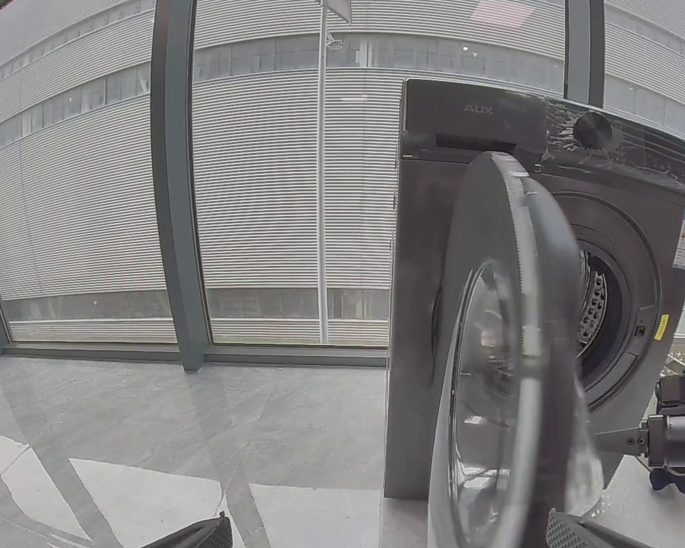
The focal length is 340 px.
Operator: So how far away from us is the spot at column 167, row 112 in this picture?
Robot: 111.7 centimetres
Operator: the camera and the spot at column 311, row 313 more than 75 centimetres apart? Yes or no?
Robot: yes
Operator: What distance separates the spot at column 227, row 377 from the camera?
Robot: 127.6 centimetres
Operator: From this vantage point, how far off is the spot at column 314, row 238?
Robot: 131.0 centimetres
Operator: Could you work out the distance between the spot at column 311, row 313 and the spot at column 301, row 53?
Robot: 99.0 centimetres
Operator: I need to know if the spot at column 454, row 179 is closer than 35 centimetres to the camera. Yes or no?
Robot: no
